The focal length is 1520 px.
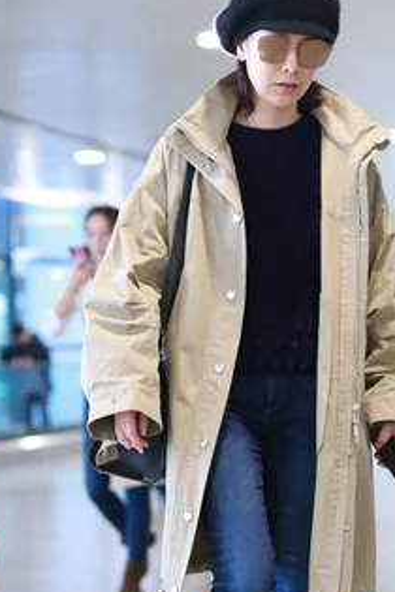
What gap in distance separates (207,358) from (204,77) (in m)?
10.4

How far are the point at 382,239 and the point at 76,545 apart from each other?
5.60 metres

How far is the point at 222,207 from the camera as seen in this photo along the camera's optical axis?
3.41 m

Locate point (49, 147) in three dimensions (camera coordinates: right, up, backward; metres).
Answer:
(-1.69, 1.69, -17.62)

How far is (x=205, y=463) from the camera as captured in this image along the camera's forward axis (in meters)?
3.31

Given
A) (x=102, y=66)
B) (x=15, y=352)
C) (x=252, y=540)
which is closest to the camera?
(x=252, y=540)

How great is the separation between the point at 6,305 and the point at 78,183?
195cm

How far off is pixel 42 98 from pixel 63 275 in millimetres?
8957

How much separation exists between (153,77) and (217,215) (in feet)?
33.2

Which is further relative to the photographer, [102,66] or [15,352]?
[15,352]

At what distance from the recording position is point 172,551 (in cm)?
332

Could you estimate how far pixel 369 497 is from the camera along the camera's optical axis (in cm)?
347

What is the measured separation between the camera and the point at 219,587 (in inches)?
131

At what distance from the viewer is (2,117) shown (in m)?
15.4

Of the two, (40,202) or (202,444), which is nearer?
(202,444)

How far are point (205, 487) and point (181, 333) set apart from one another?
0.35 m

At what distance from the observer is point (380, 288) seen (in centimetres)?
358

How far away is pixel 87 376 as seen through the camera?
3.35 metres

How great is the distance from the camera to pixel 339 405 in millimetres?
3391

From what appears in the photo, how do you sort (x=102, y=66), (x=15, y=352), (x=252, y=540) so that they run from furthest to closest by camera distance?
1. (x=15, y=352)
2. (x=102, y=66)
3. (x=252, y=540)

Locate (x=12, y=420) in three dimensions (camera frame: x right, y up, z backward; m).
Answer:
(-2.40, -1.61, -19.74)

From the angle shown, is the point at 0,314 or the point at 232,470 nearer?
the point at 232,470

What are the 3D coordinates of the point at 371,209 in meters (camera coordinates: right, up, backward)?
(0.41, 0.21, -3.61)
